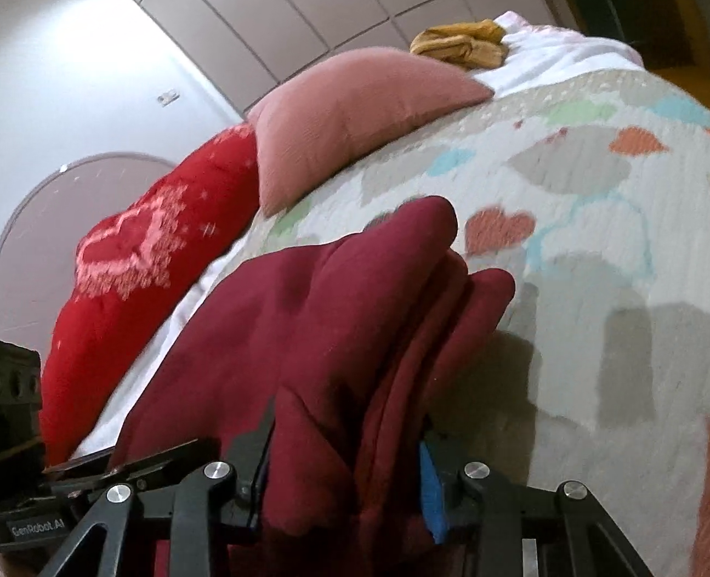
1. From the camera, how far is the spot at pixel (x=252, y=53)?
1741 millimeters.
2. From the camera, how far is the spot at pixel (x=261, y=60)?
1774 millimeters.
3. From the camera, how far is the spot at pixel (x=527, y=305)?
189 millimeters.
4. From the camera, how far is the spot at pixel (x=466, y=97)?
442 millimeters.
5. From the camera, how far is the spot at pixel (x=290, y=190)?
489 millimeters.
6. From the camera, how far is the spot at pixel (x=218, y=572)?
44 millimeters.
